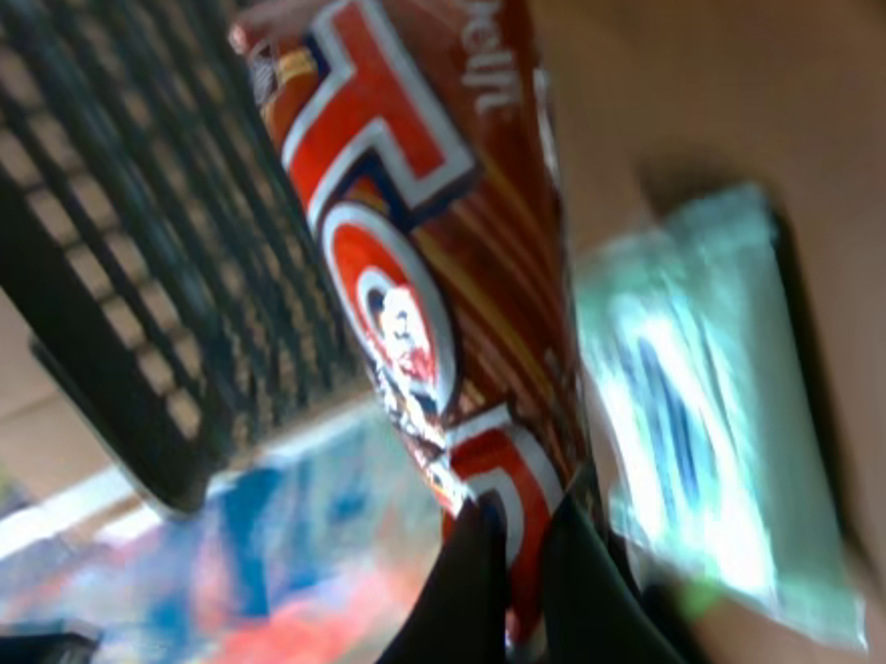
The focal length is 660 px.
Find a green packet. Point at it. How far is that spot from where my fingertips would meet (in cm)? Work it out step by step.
Where the fingertips would meet: pixel (504, 540), depth: about 9.5 cm
Green packet: pixel (719, 495), depth: about 16.9 cm
Ahead = object depth - fingertip depth = 16.9 - 9.5 = 7.4 cm
Right of the fingertips: about 5.6 cm
Down from the fingertips: about 1.6 cm
Distance = sqrt(ahead^2 + right^2 + down^2) = sqrt(7.4^2 + 5.6^2 + 1.6^2) = 9.4 cm
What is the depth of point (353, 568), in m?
1.043
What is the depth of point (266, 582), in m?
1.001
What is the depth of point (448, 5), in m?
0.074
